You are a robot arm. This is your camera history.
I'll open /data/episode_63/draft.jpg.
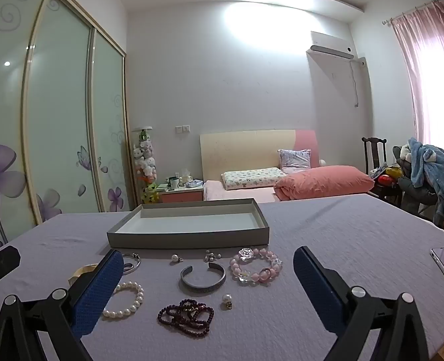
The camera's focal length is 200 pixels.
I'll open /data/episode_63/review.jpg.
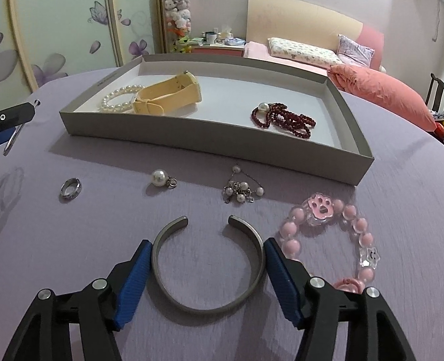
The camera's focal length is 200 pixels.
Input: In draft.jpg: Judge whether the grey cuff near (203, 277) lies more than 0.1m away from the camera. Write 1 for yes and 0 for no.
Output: 1
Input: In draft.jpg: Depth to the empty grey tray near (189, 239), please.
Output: 0.36m.
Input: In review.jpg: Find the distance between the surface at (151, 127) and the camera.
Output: 0.17m.
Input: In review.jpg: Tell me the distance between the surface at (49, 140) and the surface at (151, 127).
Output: 0.17m.
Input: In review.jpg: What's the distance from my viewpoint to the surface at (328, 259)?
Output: 0.12m.
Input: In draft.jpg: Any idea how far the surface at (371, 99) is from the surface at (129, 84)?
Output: 3.49m.
